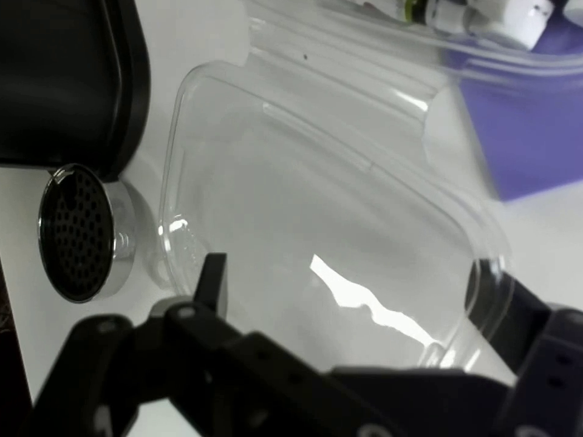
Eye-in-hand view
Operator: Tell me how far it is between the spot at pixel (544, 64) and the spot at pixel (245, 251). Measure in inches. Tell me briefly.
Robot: About 6.2 inches, straight-line.
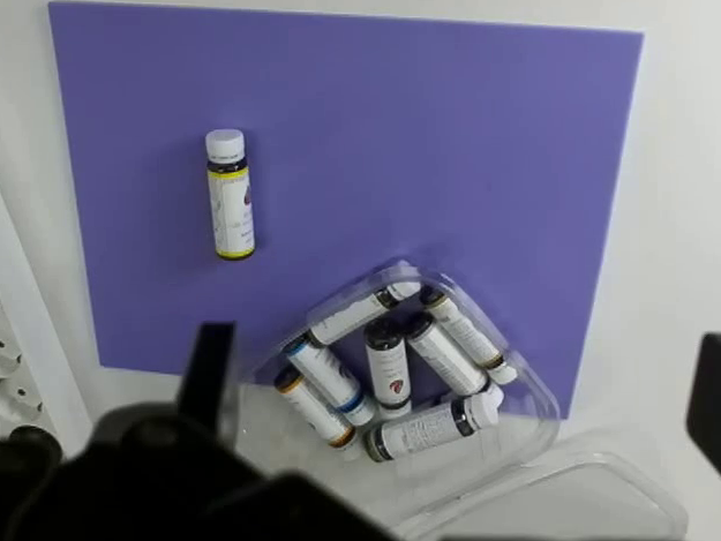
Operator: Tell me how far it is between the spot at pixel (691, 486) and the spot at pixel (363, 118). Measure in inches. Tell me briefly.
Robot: About 13.5 inches, straight-line.
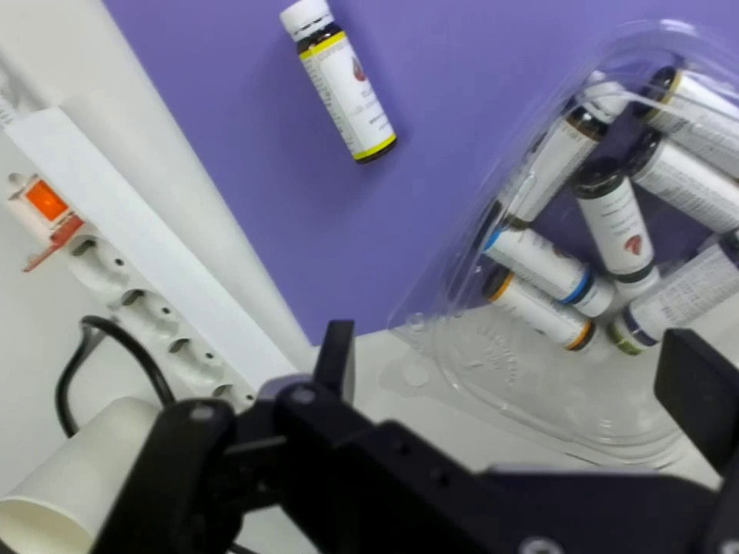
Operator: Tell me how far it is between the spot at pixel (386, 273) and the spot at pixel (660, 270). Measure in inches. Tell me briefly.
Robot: About 6.0 inches, straight-line.
